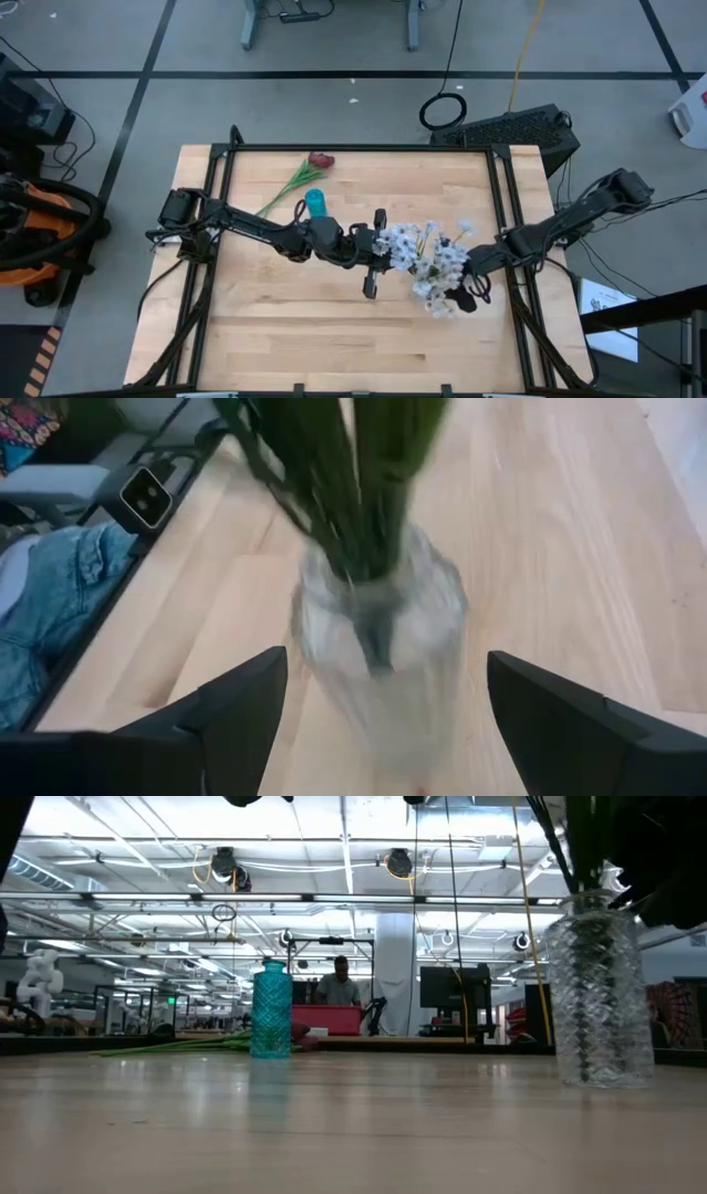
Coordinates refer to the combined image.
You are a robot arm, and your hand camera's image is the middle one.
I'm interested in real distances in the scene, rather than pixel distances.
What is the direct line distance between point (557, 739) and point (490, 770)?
It's about 0.119 m.
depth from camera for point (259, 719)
About 0.082 m from the camera.
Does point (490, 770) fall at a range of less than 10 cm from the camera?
No
